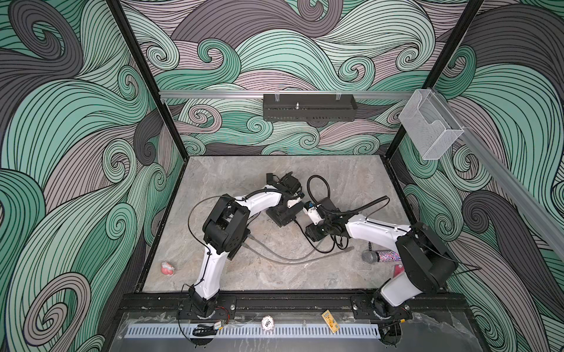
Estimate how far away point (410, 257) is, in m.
0.452
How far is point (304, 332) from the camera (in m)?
0.705
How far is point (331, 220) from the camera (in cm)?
71.8
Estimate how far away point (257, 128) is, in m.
1.160
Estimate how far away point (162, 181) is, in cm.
104.5
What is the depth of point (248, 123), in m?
1.141
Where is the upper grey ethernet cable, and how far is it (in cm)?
(270, 250), 88.6 cm
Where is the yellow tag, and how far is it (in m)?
(334, 326), 0.701 m
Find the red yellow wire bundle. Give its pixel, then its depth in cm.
(228, 317), 71.9 cm
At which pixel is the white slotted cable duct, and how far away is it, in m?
(272, 331), 0.706 m
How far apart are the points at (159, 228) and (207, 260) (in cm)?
55.7
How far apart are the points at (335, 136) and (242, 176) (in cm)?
57.0
